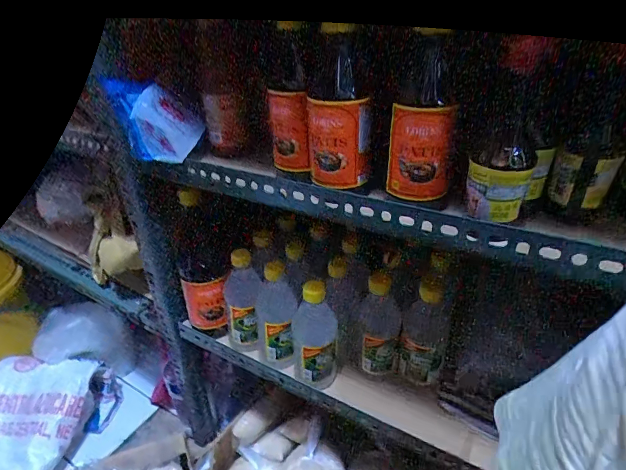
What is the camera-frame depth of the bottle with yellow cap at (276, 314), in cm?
58.9
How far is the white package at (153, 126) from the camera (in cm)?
46.7
